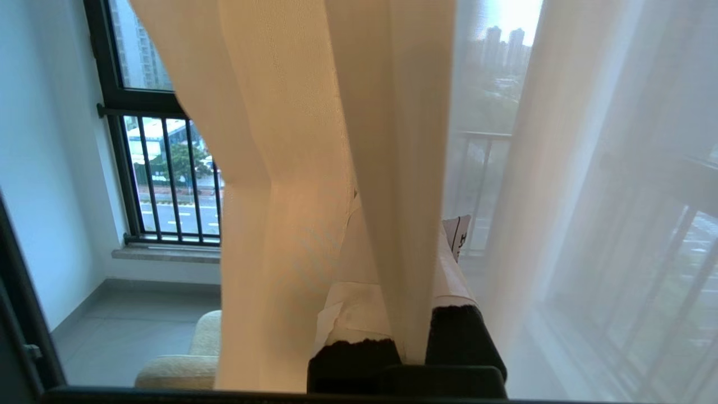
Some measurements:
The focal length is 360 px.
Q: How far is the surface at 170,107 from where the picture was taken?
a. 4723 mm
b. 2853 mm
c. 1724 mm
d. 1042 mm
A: c. 1724 mm
